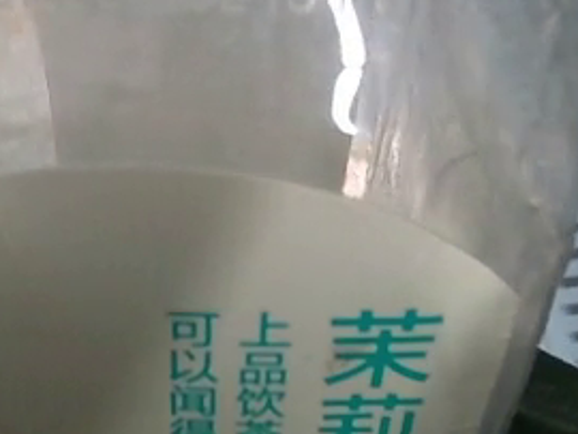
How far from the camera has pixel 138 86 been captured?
0.173 feet

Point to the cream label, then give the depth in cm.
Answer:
(208, 422), 6.2 cm

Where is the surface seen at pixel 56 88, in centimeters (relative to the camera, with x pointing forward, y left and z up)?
(5.3, 1.5, 0.8)

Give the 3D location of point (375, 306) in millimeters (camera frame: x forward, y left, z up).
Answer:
(59, -6, -6)

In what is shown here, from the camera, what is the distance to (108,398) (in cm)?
6.1

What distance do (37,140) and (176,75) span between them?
10 mm

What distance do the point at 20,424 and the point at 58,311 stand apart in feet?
0.039

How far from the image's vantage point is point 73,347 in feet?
0.192

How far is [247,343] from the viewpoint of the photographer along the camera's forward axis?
2.31 inches

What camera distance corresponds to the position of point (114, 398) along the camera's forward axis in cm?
6.1

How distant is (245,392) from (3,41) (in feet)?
0.097

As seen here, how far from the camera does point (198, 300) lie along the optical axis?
5.7cm

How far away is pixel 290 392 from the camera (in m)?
0.061

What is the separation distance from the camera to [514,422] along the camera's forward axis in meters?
0.073
